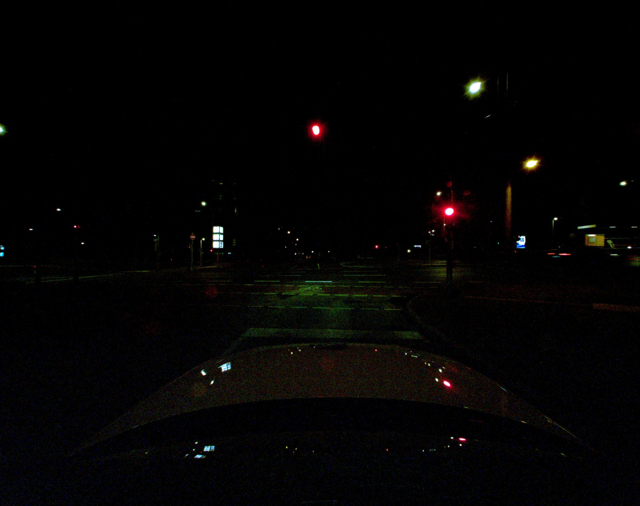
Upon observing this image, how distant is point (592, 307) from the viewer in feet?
19.5

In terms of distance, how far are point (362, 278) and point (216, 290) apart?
8.55 meters

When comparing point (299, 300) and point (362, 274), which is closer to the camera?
point (299, 300)

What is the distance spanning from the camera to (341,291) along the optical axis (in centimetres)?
984

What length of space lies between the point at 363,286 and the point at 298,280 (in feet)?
14.3

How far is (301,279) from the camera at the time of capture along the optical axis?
566 inches

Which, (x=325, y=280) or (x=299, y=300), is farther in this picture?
(x=325, y=280)

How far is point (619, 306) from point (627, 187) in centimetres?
9475

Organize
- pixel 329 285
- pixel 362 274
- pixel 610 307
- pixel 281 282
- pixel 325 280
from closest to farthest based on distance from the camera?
pixel 610 307 → pixel 329 285 → pixel 281 282 → pixel 325 280 → pixel 362 274

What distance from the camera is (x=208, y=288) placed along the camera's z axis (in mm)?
10812

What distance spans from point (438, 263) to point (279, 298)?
21.4 metres

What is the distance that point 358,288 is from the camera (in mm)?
10658

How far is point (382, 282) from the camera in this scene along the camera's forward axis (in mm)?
12939

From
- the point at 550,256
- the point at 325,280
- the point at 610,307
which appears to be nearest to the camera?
the point at 610,307

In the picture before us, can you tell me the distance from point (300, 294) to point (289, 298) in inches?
36.7

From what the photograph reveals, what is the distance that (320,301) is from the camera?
7856mm

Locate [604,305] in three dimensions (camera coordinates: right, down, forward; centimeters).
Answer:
(704, 133, 601)

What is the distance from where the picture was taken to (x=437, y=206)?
48.7 meters

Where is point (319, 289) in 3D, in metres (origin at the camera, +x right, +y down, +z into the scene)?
(-0.21, 1.63, 10.37)

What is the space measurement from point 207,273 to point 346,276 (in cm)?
1334

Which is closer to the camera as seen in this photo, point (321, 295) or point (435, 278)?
point (321, 295)

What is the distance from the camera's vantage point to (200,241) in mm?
66336

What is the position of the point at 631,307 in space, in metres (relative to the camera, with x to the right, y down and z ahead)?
(7.29, 1.31, 5.68)
